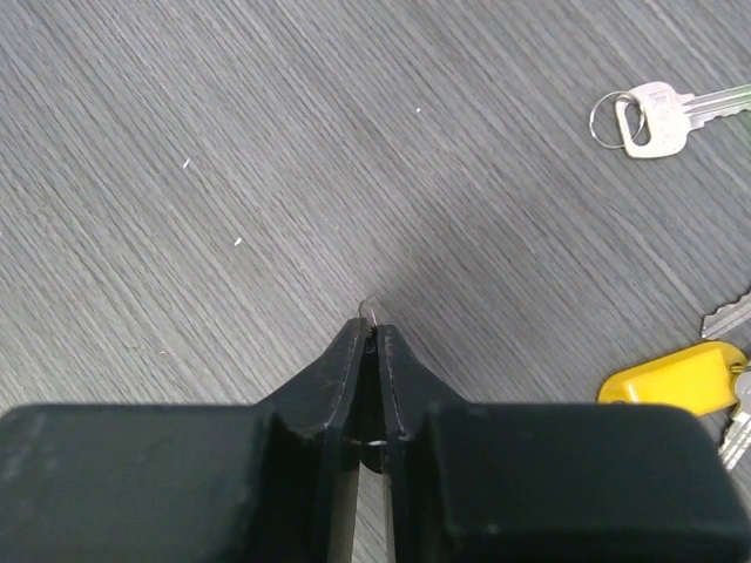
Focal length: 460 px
Input: In the photo, does the yellow plastic key tag at column 692, row 380 need to be moved right or left to come in line with the stationary gripper?
Output: Left.
Input: Is the silver key at column 674, row 114 within the 160 millimetres mark from the gripper's fingertips when measured in a straight line? True or false?
Output: True.
Input: For moving the yellow plastic key tag at column 692, row 380 to the silver key at column 674, row 114, state the direction in the image: up or down.
Output: Up.
